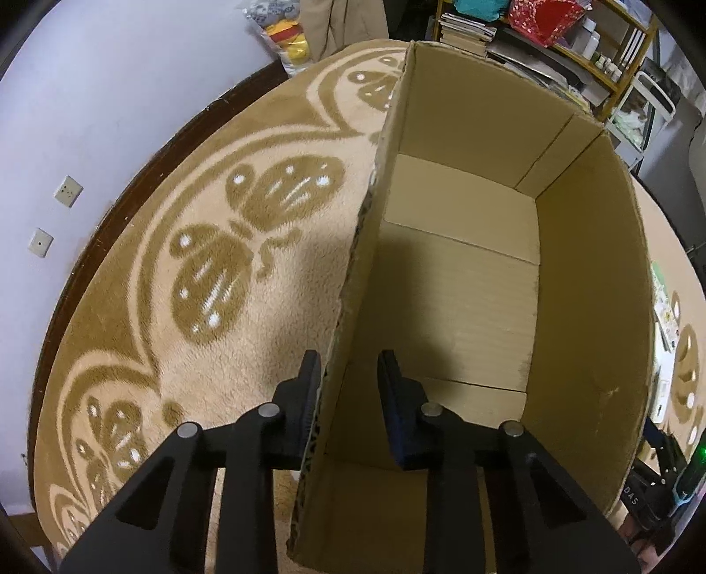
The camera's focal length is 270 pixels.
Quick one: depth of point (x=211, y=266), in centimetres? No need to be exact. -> 21 centimetres
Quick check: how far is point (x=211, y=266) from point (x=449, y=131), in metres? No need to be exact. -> 0.22 metres
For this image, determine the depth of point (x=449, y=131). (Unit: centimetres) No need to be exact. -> 17 centimetres
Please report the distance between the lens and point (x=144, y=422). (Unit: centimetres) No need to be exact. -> 17 centimetres
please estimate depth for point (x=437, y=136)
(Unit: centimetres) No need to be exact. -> 18 centimetres
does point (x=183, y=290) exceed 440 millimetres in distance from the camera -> no
